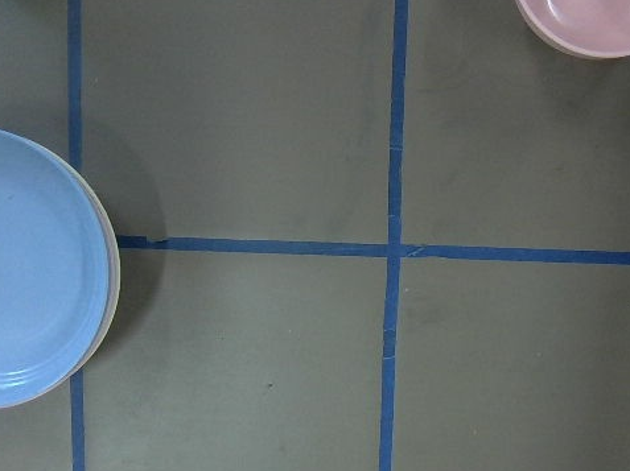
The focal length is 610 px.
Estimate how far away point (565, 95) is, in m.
0.47
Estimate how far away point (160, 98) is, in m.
0.47
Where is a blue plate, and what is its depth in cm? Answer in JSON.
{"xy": [36, 265], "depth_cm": 47.8}
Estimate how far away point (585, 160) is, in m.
0.47
